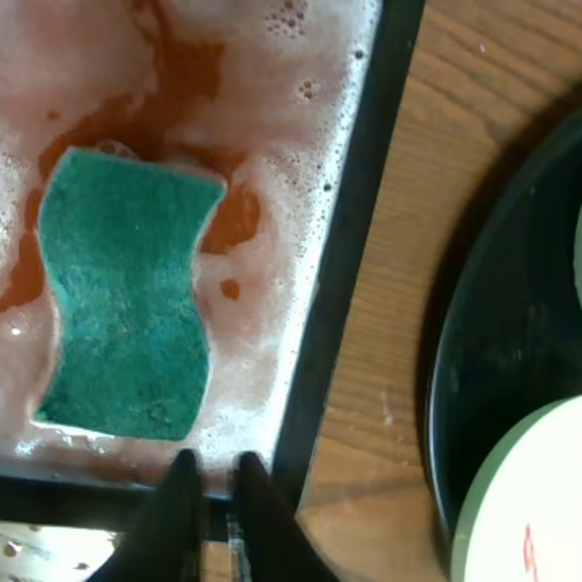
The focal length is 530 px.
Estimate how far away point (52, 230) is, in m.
0.209
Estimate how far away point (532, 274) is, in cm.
28.2
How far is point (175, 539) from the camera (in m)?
0.066
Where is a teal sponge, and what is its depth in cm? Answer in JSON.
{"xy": [128, 209], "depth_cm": 21.2}
